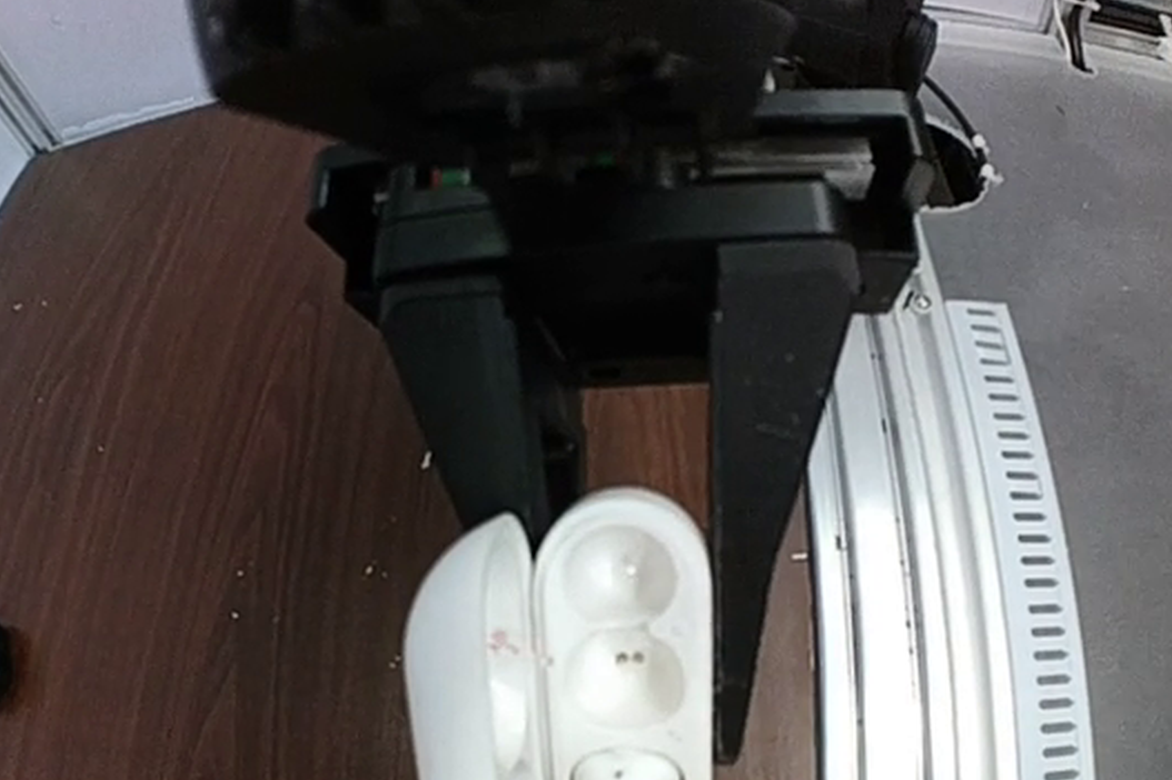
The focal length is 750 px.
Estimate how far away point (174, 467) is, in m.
0.389
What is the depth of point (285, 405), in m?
0.395
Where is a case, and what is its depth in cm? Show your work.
Position in the image: (561, 663)
Edges: (415, 734), (710, 695)
Apparent size = √((710 − 415)² + (734 − 695)²) = 298 px
Physical size ≈ 3.9 cm
Distance = focal length × physical size ÷ apparent size = 750 × 3.9 ÷ 298 = 9.8 cm
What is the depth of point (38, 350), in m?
0.455
